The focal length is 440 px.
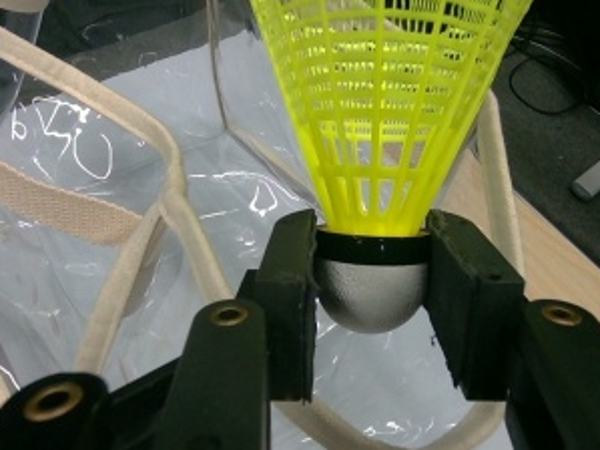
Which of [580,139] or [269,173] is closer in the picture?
[269,173]

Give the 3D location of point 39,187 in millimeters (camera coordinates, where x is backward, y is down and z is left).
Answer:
(-169, -14, 97)

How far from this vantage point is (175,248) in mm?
325

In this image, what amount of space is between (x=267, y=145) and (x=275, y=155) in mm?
13

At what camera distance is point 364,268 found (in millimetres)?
87

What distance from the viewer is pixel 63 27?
0.29 m

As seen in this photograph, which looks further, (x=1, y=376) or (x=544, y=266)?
(x=544, y=266)

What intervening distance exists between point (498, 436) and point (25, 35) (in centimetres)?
34.0

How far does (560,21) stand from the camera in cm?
155.5

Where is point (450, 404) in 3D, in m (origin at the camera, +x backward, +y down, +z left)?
(-0.283, 0.120, -0.100)

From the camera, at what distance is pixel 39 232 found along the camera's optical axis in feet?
1.04

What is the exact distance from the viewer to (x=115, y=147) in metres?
0.36

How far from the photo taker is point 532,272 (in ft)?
1.20

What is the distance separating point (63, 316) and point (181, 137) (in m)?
0.17

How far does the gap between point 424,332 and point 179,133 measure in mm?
255

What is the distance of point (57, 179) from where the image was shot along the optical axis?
1.105 feet

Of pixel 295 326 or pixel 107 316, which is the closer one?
pixel 295 326

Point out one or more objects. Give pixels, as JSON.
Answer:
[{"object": "yellow mesh skirt", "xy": [382, 91]}]
